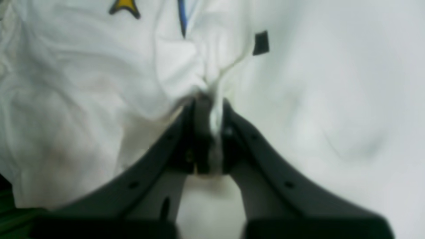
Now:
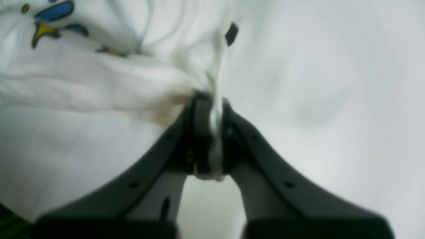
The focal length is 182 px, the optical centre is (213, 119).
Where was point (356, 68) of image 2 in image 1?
out of view
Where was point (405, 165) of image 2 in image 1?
out of view
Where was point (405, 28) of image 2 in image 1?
out of view
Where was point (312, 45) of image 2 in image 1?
out of view
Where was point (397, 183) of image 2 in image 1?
out of view
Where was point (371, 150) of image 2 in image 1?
out of view
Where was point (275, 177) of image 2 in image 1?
on the gripper
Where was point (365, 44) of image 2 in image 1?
out of view
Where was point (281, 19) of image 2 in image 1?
out of view
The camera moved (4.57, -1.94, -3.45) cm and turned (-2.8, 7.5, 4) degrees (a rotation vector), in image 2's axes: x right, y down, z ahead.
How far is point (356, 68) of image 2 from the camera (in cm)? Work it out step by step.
Match in image 1: out of view, so can't triangulate
Depth ~ 18.6 cm
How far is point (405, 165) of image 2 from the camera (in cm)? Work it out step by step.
Match in image 1: out of view, so can't triangulate
Depth ~ 19.9 cm
